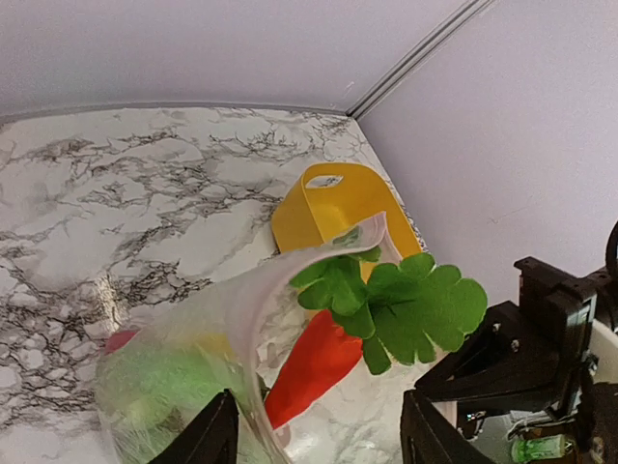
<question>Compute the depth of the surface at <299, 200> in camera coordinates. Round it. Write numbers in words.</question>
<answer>Forty-four centimetres</answer>
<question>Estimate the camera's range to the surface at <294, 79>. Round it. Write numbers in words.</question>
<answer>Sixty-four centimetres</answer>
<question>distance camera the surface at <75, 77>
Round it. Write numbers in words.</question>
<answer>Thirty-five centimetres</answer>
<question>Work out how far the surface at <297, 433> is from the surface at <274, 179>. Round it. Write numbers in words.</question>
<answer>Forty-two centimetres</answer>
